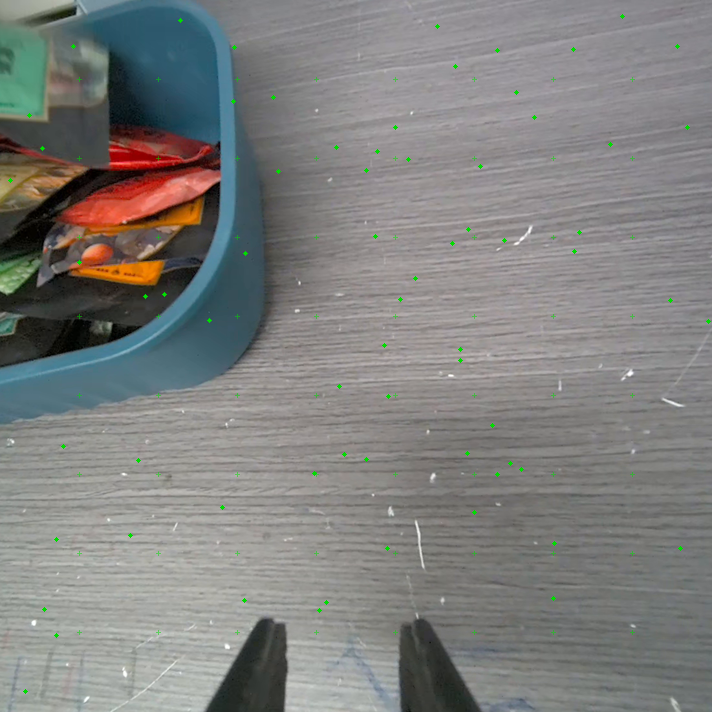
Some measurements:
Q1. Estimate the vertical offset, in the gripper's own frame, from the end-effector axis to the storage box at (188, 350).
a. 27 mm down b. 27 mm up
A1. b

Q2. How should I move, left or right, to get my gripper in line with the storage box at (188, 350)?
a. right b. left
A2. b

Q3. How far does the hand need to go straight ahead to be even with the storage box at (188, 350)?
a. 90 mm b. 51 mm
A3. a

